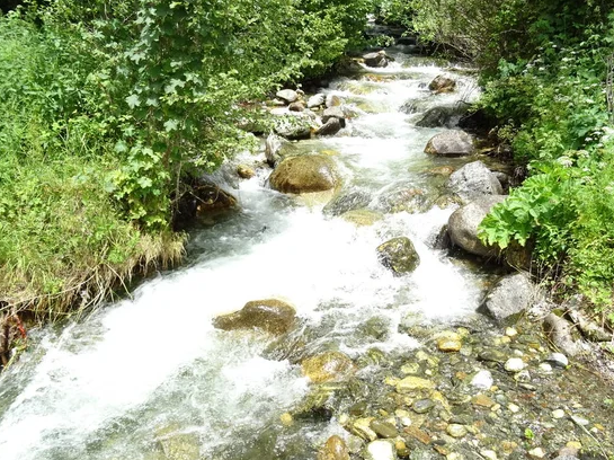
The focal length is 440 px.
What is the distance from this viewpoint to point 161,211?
5823 millimetres

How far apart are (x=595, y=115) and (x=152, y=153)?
18.7 ft

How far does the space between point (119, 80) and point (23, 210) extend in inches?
77.3

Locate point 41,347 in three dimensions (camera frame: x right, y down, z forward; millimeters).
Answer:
(-2921, 1294, 4836)

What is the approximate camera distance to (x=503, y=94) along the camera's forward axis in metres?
8.12

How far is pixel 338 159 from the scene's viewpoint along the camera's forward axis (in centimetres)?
966

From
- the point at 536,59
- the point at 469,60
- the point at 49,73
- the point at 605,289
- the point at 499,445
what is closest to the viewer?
the point at 499,445

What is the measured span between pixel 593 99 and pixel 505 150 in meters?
2.63

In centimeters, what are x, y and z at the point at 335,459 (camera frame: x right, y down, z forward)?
(22, 182, 346)

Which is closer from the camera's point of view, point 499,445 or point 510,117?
point 499,445

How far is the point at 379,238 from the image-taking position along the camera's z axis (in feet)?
22.6

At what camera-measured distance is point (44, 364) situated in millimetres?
4645

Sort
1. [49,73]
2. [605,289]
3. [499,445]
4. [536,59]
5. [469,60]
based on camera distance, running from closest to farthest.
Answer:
1. [499,445]
2. [605,289]
3. [49,73]
4. [536,59]
5. [469,60]

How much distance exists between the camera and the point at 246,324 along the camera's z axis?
521cm

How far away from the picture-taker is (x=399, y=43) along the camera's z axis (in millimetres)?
22284

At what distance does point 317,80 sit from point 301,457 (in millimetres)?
13973

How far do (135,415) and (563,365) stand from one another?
408cm

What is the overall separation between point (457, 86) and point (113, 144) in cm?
1144

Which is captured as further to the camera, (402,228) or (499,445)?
(402,228)

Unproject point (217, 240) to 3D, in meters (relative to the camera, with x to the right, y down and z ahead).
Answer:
(-1.45, 0.18, 7.17)

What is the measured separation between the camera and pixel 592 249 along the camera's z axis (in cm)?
453

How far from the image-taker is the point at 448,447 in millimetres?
3487

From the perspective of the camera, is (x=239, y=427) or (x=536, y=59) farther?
(x=536, y=59)
